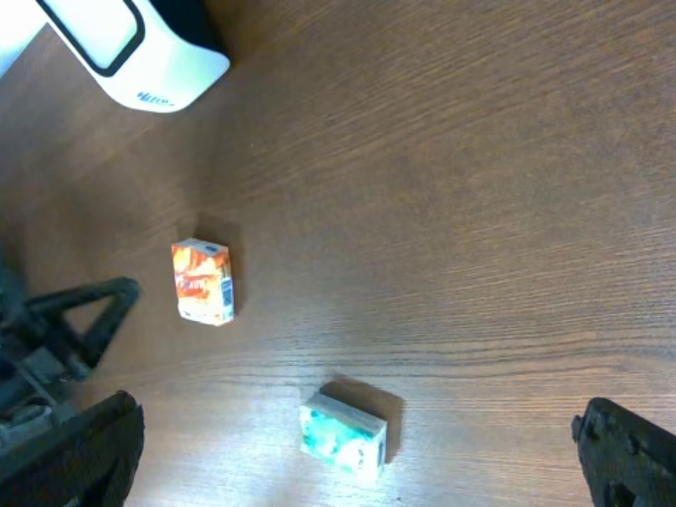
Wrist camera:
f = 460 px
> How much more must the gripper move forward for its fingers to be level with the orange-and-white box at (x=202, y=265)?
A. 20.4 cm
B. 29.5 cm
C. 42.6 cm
B
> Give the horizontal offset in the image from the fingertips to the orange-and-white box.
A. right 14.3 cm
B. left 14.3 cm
B
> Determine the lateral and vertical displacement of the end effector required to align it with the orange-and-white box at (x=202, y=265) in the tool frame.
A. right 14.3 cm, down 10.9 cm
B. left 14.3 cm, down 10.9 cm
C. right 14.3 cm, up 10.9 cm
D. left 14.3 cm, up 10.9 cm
B
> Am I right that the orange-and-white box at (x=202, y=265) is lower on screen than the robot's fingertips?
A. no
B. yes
A
